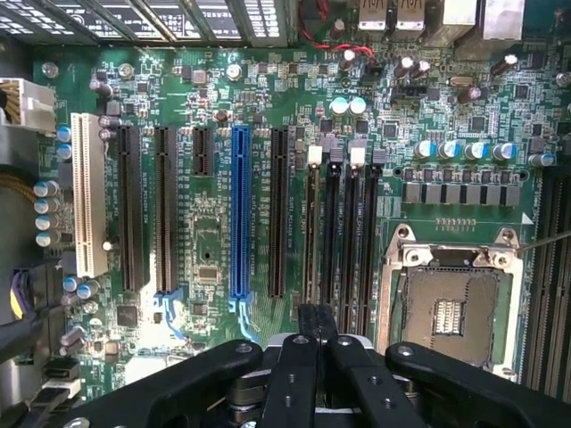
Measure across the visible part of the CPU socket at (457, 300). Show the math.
Physical size: about 7.7 cm
Edge pixels: (379, 295), (519, 304)
Apparent size = sqrt((519 - 379)^2 + (304 - 295)^2) = 140 px
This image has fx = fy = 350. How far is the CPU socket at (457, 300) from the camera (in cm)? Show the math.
Depth = focal length * physical size / apparent size = 350 * 7.7 / 140 = 19.2 cm
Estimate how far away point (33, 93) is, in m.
0.171
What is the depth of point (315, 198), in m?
0.184
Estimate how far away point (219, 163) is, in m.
0.189
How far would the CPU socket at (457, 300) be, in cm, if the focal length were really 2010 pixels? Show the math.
Depth = focal length * physical size / apparent size = 2010 * 7.7 / 140 = 110.5 cm
